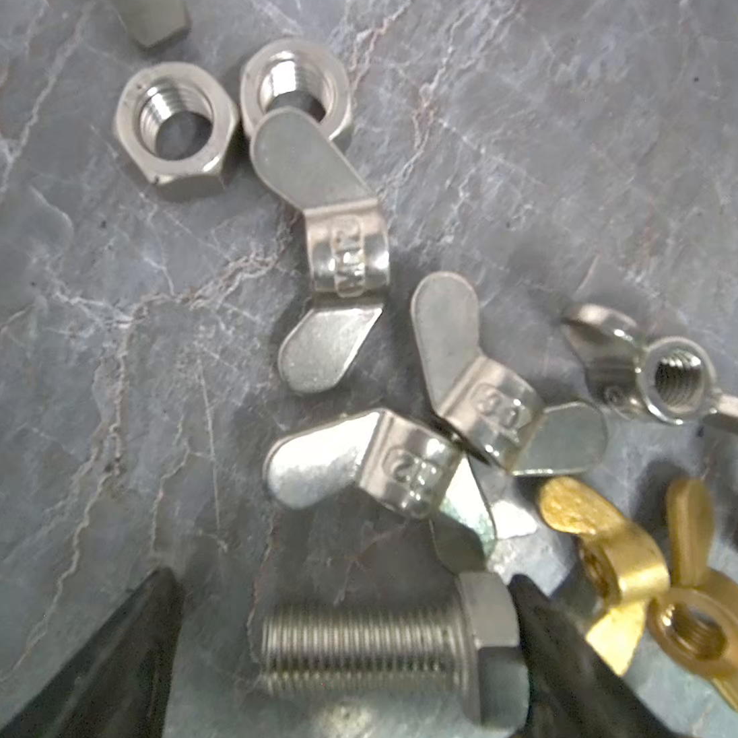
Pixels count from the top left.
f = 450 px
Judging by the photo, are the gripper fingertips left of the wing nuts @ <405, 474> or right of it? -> left
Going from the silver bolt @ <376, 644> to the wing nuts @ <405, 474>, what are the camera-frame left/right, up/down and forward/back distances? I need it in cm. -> right: 0.5, up: 3.0, back: 0.1
